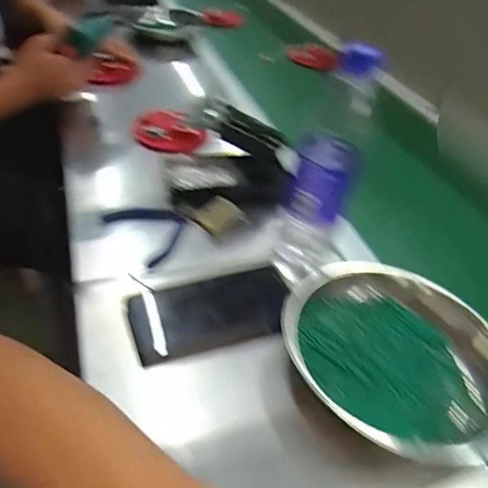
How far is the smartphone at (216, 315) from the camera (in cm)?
43.2
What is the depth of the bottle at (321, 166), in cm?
45.5
